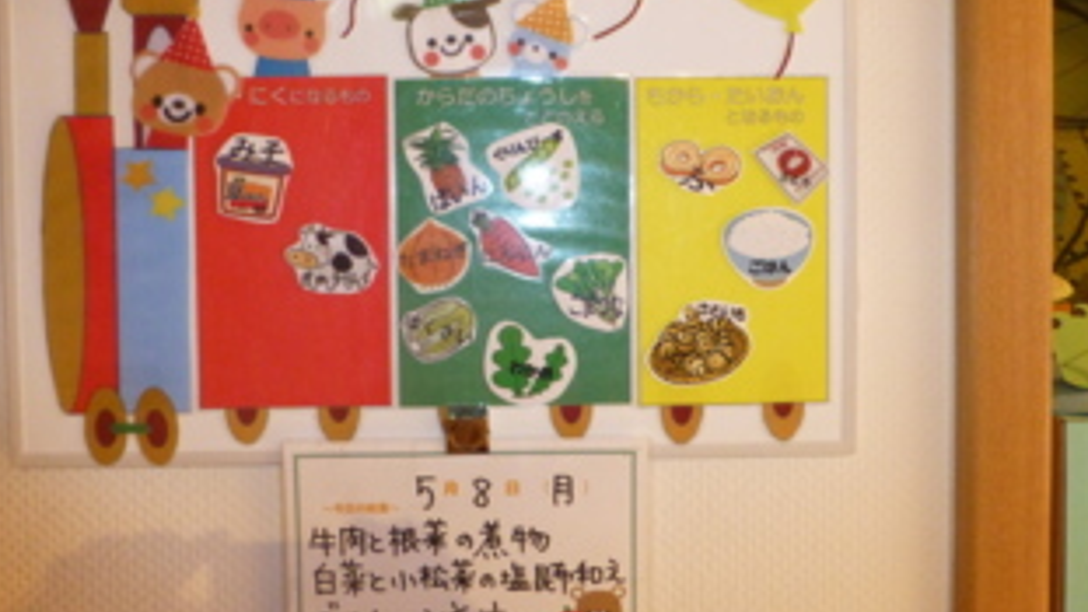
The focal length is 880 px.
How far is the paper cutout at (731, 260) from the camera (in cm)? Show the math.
Opposite edges: (731, 78), (731, 403)
Real size: about 27.7 cm
Size in pixels = 403 - 78 = 325 px
Distance from the camera = focal length * real size / size in pixels = 880 * 27.7 / 325 = 75.0 cm
